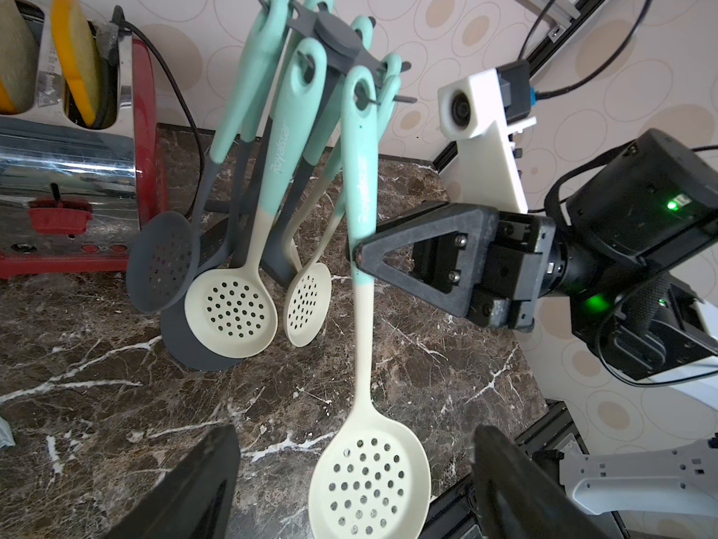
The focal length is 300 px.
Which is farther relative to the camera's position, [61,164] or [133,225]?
[133,225]

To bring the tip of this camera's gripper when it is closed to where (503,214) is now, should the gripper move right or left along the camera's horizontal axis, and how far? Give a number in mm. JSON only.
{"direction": "right", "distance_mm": 95}

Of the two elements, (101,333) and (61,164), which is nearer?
(61,164)

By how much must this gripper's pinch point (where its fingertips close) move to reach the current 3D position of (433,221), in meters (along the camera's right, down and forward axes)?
(0.045, -0.077, 0.084)

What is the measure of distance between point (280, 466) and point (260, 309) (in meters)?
0.234

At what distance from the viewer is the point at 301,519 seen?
1.327 feet

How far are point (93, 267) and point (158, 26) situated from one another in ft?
1.156

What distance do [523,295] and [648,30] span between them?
0.772m

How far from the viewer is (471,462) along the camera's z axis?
22.35 inches

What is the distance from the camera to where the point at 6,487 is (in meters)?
0.295

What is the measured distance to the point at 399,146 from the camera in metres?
0.877

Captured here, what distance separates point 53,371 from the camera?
13.56 inches

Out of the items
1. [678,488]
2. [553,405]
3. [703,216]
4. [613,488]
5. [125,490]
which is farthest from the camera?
[553,405]

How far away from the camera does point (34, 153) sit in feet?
0.884

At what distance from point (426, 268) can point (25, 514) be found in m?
0.450

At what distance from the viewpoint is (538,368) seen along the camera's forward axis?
0.822 m

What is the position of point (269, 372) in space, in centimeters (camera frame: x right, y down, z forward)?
(-13.8, 14.8, 46.0)

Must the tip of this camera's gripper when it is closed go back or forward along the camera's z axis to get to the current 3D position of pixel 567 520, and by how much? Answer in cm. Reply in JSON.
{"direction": "back", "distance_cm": 3.6}

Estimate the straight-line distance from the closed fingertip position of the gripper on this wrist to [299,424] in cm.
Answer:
40.3

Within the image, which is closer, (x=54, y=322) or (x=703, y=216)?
(x=703, y=216)

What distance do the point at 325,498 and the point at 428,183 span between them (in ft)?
2.688

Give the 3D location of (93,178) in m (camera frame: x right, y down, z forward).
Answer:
(-0.267, -0.085, 0.298)

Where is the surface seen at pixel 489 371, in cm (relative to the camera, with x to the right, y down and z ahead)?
(29.8, 21.8, 69.5)

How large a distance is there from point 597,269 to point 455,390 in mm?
455

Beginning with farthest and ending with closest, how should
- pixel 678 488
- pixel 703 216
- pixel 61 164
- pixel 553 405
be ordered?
pixel 553 405 → pixel 678 488 → pixel 61 164 → pixel 703 216

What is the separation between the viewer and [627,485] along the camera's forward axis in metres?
0.407

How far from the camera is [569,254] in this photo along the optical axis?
0.219 metres
